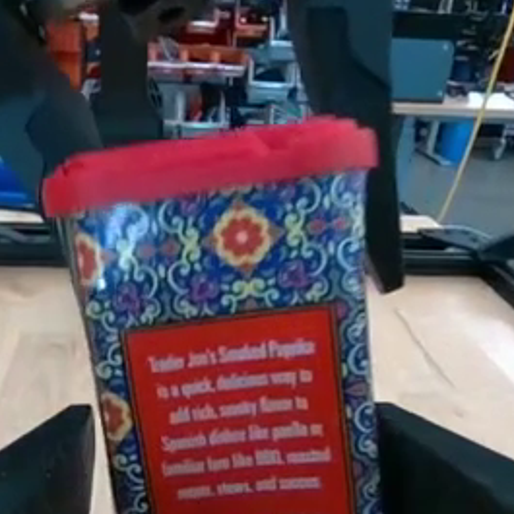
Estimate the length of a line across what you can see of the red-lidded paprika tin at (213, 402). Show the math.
Actual size ≈ 3.7 cm
Opposite edges: (101, 412), (369, 389)
Apparent size = sqrt((369 - 101)^2 + (412 - 389)^2) = 269 px
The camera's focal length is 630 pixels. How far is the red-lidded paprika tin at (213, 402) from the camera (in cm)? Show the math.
Distance from the camera = focal length * actual size / apparent size = 630 * 3.7 / 269 = 8.7 cm
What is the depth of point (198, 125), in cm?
207.6
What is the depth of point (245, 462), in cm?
8.7
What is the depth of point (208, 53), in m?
2.07
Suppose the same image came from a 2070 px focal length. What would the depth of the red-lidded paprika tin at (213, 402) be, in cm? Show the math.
Distance from the camera = focal length * actual size / apparent size = 2070 * 3.7 / 269 = 28.5 cm
